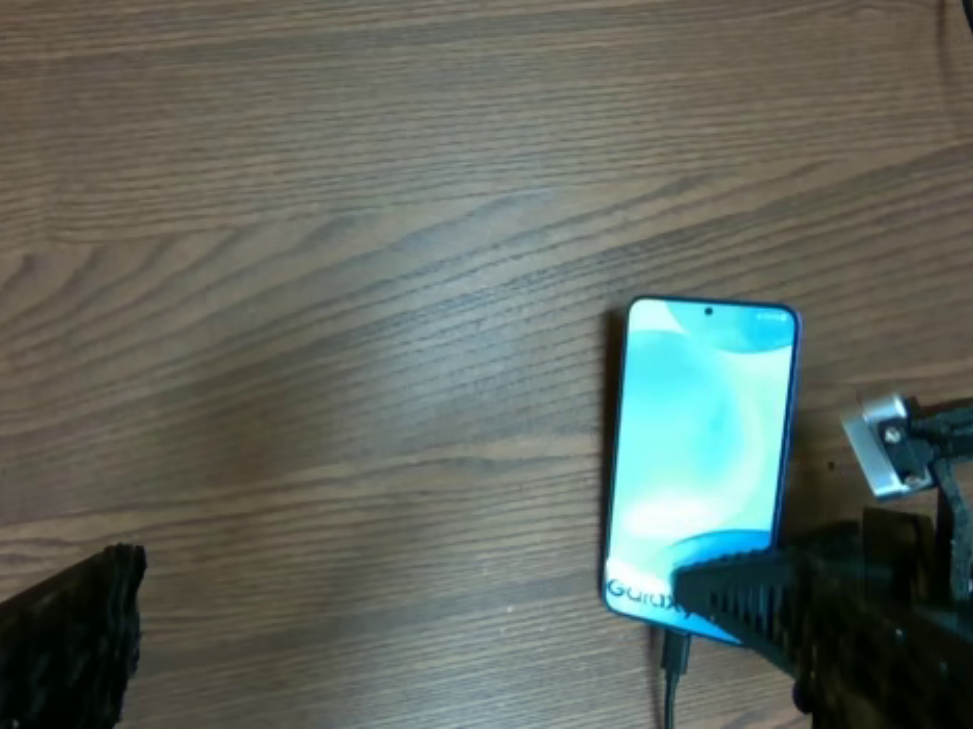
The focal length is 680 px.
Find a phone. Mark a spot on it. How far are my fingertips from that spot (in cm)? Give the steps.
Where the fingertips would meet: pixel (468, 595), depth ≈ 9.5 cm
Phone: pixel (711, 346), depth ≈ 32.0 cm
Forward = object depth − fingertip depth = 32.0 − 9.5 = 22.5 cm
Right of the fingertips ≈ 11.3 cm
Down from the fingertips ≈ -3.8 cm
Distance = √(forward² + right² + down²) = √(22.5² + 11.3² + (-3.8)²) = 25.5 cm
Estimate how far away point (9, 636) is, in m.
0.069
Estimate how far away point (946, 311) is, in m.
0.375
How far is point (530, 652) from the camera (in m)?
0.335
